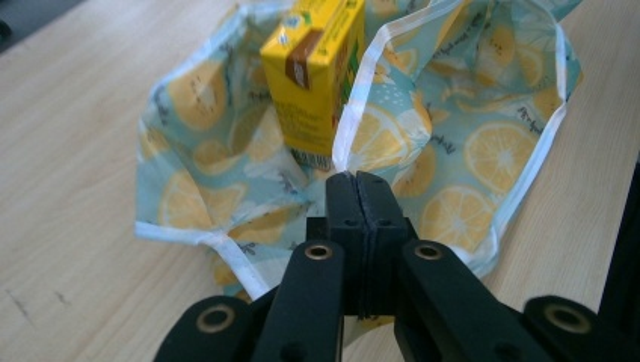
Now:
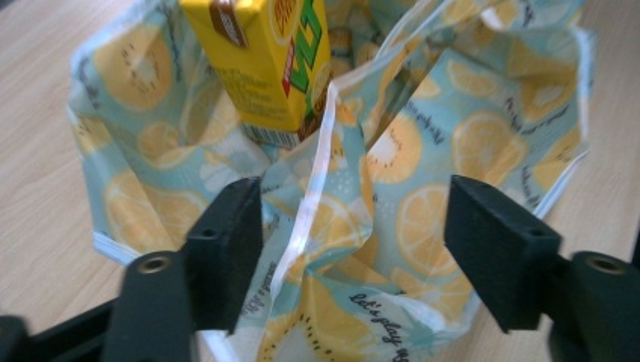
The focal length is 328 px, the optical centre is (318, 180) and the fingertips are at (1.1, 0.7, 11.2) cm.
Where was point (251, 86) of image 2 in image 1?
[303, 118]
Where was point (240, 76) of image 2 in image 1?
[296, 109]
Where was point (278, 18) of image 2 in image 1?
[336, 68]
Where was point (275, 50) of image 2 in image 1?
[331, 92]
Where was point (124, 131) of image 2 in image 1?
[183, 146]
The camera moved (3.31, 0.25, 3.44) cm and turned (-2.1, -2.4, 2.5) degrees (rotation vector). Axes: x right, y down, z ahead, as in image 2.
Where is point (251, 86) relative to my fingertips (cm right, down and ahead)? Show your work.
Same point in image 1: (303, 118)
Lens distortion: small
Corrected for the turn = (303, 118) rotated by (2.1, 2.4, -2.5) degrees = (314, 106)
Parallax in x = 314 - 251 = 63 px
Pixels from centre = 314 - 318 = -4 px
Depth = (focal length × move right - pixels from centre × move ahead) / parallax = (328 × 3.31 - (-4) × 3.44) / 63 = (1085.68 - (-13.76)) / 63 = 1099.44 / 63 = 17.5 cm
Right of the camera = (x - centre x) × depth / focal length = (251 - 318) × 17.5 / 328 = -3.6 cm
Down from the camera = (y - centre y) × depth / focal length = (86 - 180) × 17.5 / 328 = -5.0 cm
From the fingertips = (right, down, depth) - fingertips = (-3.6, -5.0, 17.5) - (1.1, 0.7, 11.2) = (-4.7, -5.7, 6.3) cm
Between the fingers? no
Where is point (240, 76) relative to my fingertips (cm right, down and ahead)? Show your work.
Same point in image 1: (296, 109)
Lens distortion: small
Corrected for the turn = (296, 109) rotated by (2.1, 2.4, -2.5) degrees = (306, 97)
Parallax in x = 306 - 240 = 66 px
Pixels from centre = 306 - 318 = -12 px
Depth = (focal length × move right - pixels from centre × move ahead) / parallax = (328 × 3.31 - (-12) × 3.44) / 66 = (1085.68 - (-41.28)) / 66 = 1126.96 / 66 = 17.1 cm
Right of the camera = (x - centre x) × depth / focal length = (240 - 318) × 17.1 / 328 = -4.1 cm
Down from the camera = (y - centre y) × depth / focal length = (76 - 180) × 17.1 / 328 = -5.4 cm
From the fingertips = (right, down, depth) - fingertips = (-4.1, -5.4, 17.1) - (1.1, 0.7, 11.2) = (-5.2, -6.1, 5.9) cm
Between the fingers? no
